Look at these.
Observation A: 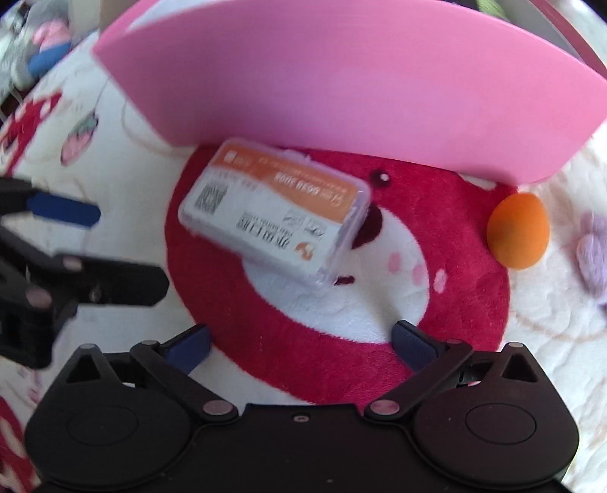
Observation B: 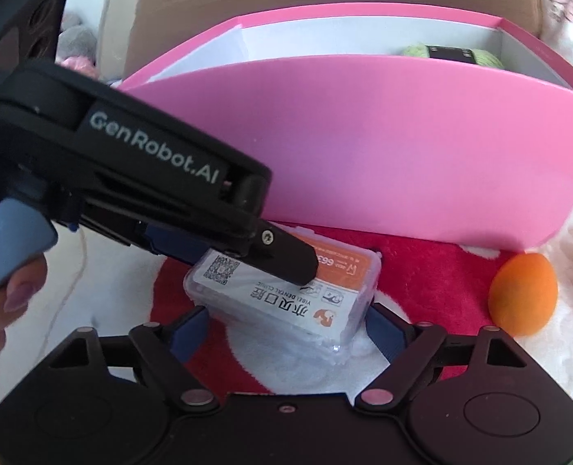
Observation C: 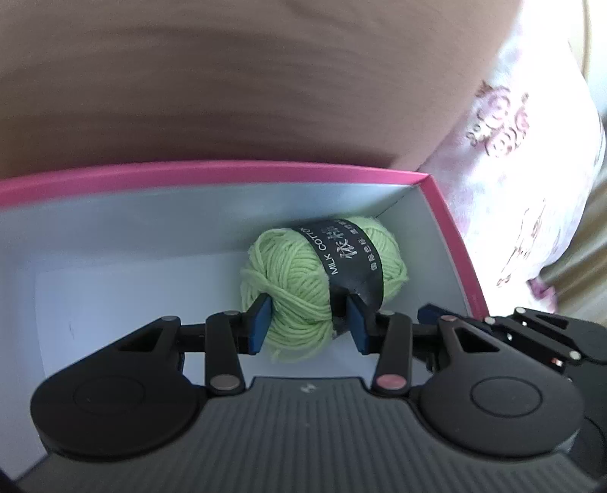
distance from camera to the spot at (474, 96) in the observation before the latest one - 10 cm
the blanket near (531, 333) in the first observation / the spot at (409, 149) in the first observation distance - 13 cm
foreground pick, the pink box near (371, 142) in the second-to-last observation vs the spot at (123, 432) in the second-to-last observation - the spot at (123, 432) in the second-to-last observation
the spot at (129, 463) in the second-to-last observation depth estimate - 4 cm
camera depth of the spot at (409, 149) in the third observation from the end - 15 cm
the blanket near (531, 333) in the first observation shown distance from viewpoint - 12 cm
